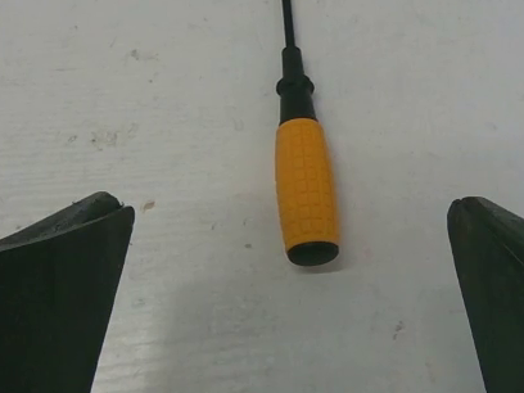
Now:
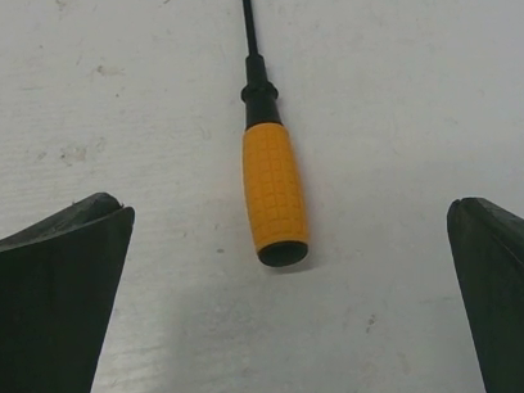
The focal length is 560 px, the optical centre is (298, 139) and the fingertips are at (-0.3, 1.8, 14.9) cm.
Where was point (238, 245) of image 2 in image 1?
[266, 242]
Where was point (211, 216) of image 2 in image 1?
[240, 210]
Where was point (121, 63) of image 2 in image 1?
[155, 48]
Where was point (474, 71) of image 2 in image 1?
[515, 72]
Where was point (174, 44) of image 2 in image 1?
[209, 31]
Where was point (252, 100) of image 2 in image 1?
[287, 94]
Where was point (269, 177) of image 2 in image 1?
[303, 175]
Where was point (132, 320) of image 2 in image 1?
[157, 311]
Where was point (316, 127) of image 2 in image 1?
[351, 124]
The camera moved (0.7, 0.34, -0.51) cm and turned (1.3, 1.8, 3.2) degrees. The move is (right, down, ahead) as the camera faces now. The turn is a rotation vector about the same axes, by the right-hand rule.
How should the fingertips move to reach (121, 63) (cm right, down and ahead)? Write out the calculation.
Match in image 1: (155, 48)
Lens distortion: small, but the shift is too small to rely on once the turn is undone
Depth ≈ 25.8 cm
Right of the camera = (x - centre x) · depth / focal length = (121 - 298) · 25.8 / 560 = -8.2 cm
Down from the camera = (y - centre y) · depth / focal length = (63 - 139) · 25.8 / 560 = -3.5 cm
From the fingertips = (right, down, depth) - fingertips = (-8.2, -3.5, 25.8) - (-0.3, 1.8, 14.9) = (-7.9, -5.3, 10.9) cm
Would the fingertips close on that exact spot? no
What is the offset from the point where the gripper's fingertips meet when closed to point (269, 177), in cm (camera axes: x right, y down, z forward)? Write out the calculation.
Match in image 1: (303, 175)
Lens distortion: small
Without the rotation = (303, 175) rotated by (-1.3, -1.8, -3.2) degrees = (288, 188)
Parallax in x = 288 - 269 = 19 px
Pixels from centre = 288 - 298 = -10 px
Depth = (focal length · move right - pixels from centre · move ahead) / parallax = (560 · 0.7 - (-10) · (-0.51)) / 19 = (392 - 5.1) / 19 = 386.9 / 19 = 20.4 cm
Right of the camera = (x - centre x) · depth / focal length = (269 - 298) · 20.4 / 560 = -1.1 cm
Down from the camera = (y - centre y) · depth / focal length = (177 - 139) · 20.4 / 560 = 1.4 cm
From the fingertips = (right, down, depth) - fingertips = (-1.1, 1.4, 20.4) - (-0.3, 1.8, 14.9) = (-0.8, -0.4, 5.5) cm
Would the fingertips close on that exact spot? no
